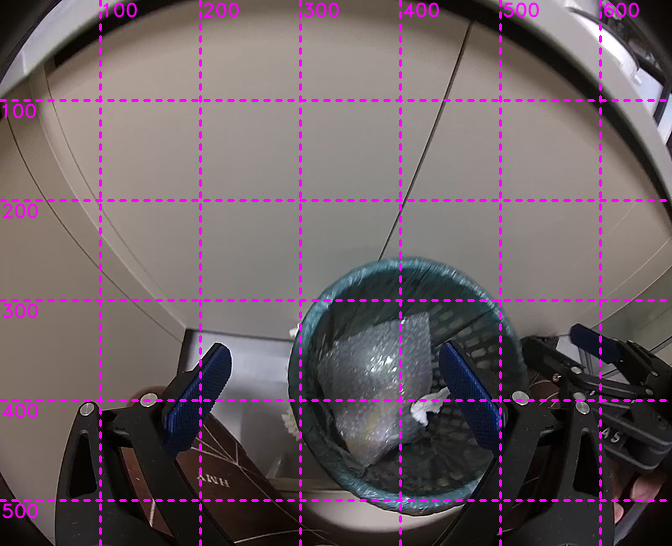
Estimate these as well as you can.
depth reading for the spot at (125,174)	19.9 centimeters.
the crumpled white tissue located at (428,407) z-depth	34.5 centimeters.
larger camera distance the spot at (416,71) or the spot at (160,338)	The spot at (160,338).
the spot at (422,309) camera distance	36.3 centimeters.
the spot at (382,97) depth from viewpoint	15.9 centimeters.
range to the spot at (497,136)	17.0 centimeters.
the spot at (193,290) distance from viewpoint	43.0 centimeters.
